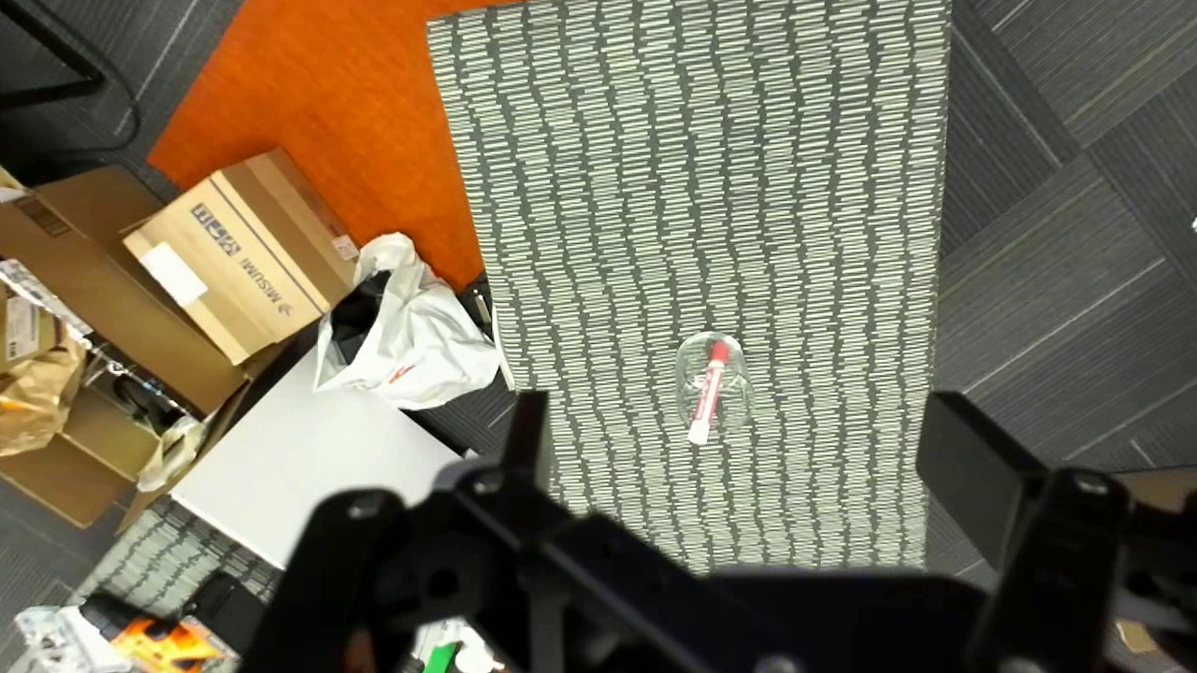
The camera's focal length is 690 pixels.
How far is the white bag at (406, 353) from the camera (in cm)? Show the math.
Real span ~ 28.2 cm
Edge pixels: (396, 405), (426, 264)
Span in pixels = sqrt((426 - 396)**2 + (405 - 264)**2) = 144 px
Depth = focal length * real span / span in pixels = 690 * 28.2 / 144 = 135.1 cm
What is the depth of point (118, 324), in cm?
104.7
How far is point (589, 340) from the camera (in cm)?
77.4
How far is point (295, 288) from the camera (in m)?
1.157
